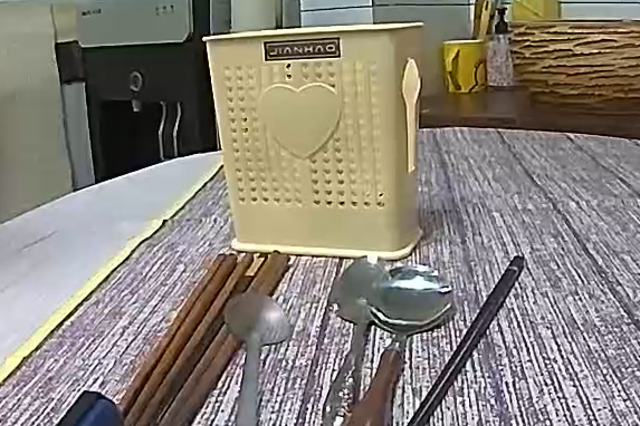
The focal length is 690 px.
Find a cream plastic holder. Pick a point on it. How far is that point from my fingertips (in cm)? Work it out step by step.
Where the fingertips would meet: pixel (405, 387), depth: about 12.9 cm
Cream plastic holder: pixel (314, 105), depth: about 43.6 cm
Forward = object depth - fingertip depth = 43.6 - 12.9 = 30.7 cm
Right of the fingertips: about -5.6 cm
Down from the fingertips: about -9.6 cm
Distance = sqrt(forward^2 + right^2 + down^2) = sqrt(30.7^2 + (-5.6)^2 + (-9.6)^2) = 32.6 cm
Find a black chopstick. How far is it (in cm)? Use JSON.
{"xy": [506, 281], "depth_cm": 39.9}
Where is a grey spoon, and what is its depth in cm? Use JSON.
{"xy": [258, 322], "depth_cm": 36.4}
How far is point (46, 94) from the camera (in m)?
1.13
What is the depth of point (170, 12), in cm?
101.3
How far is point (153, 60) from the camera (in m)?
1.06
